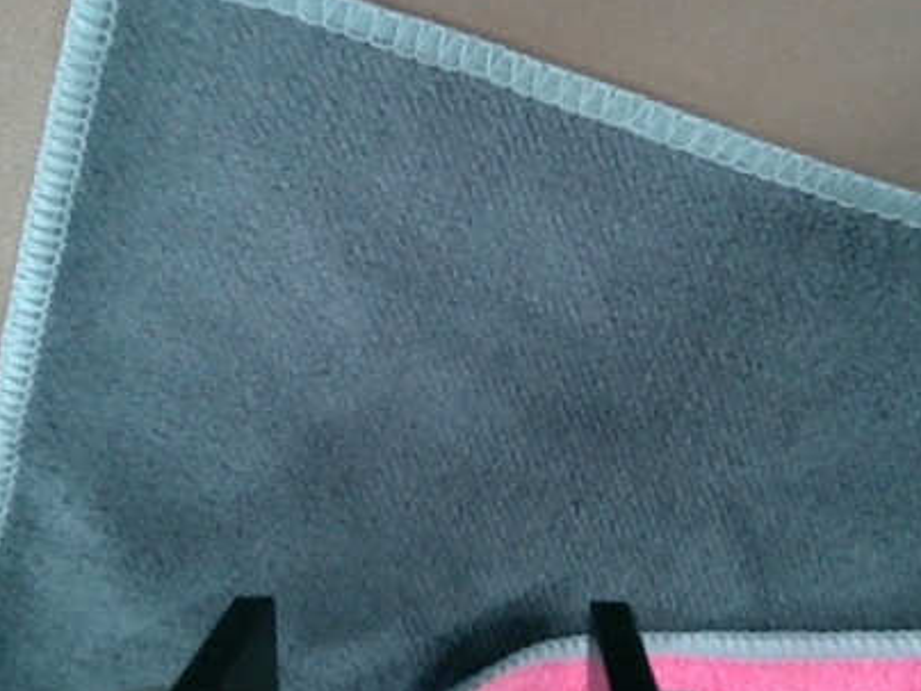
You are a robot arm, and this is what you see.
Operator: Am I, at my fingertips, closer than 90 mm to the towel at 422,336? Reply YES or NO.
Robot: YES.
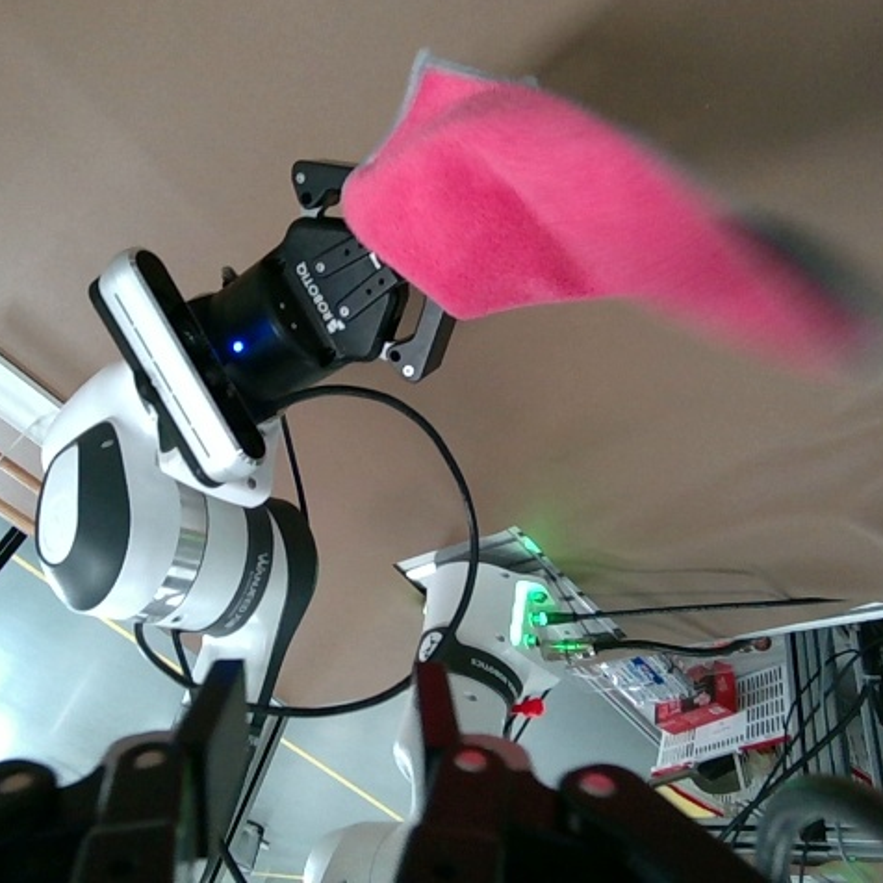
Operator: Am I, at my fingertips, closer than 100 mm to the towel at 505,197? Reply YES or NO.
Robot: NO.
